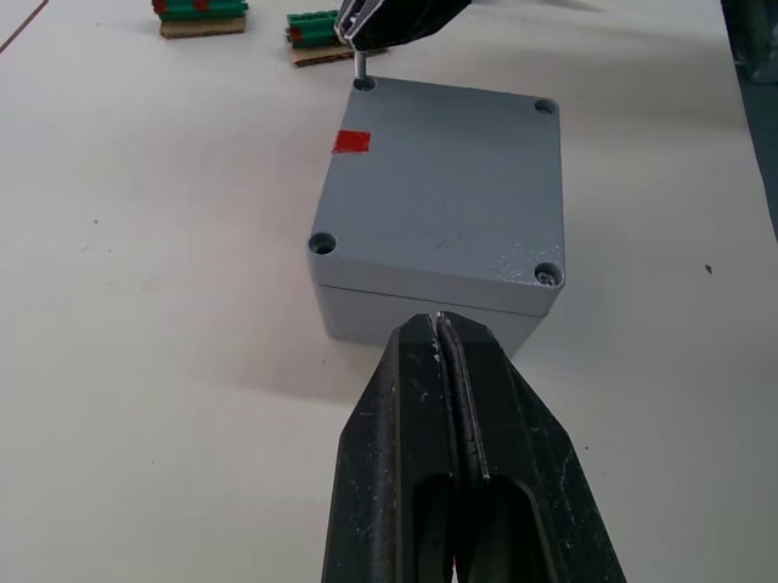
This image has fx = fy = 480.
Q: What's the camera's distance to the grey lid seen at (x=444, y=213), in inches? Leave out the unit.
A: 5
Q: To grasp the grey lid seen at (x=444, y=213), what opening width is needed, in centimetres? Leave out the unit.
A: 7
